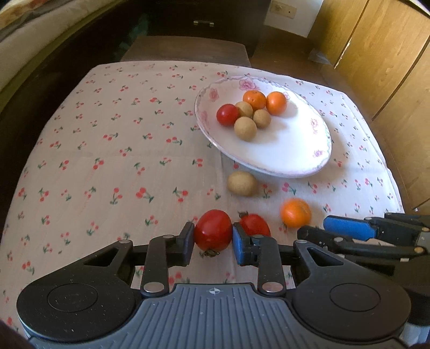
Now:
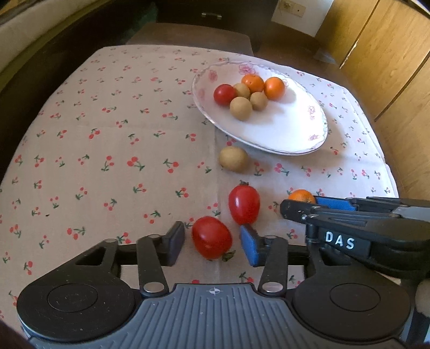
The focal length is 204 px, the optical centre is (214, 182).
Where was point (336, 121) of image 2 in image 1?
[337, 130]
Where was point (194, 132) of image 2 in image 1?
[200, 157]
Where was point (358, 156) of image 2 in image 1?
[361, 164]
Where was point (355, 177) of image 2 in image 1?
[359, 187]
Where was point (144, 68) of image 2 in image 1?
[142, 87]
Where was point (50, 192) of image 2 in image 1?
[59, 228]
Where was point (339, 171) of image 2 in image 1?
[343, 184]
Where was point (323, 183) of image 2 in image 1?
[329, 198]
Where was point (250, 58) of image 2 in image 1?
[249, 70]
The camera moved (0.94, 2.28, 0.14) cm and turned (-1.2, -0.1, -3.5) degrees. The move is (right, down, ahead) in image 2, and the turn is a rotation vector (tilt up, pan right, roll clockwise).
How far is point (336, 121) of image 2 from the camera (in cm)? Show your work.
In image 1: (337, 130)
Lens distortion: too large to triangulate
Depth by eye ≈ 29.6 cm
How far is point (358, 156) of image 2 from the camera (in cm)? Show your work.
In image 1: (361, 164)
Lens distortion: too large to triangulate
Depth by eye ≈ 26.3 cm
